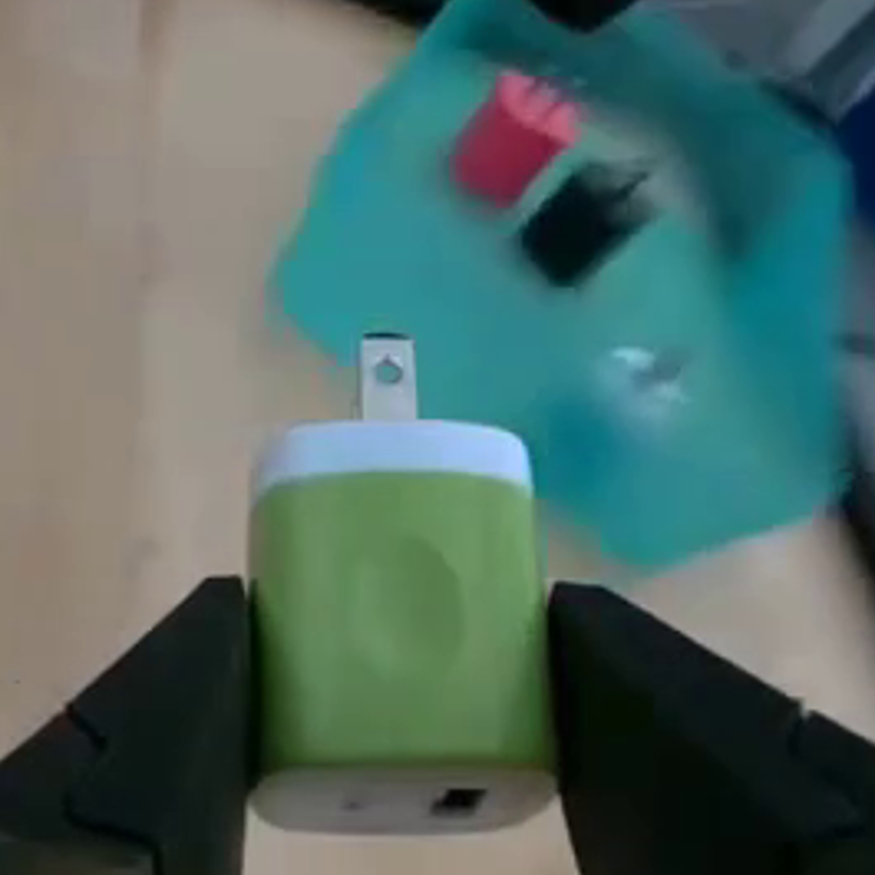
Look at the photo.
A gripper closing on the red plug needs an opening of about 3.3 cm.
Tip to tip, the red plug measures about 5.4 cm.
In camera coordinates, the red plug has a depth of 41.4 cm.
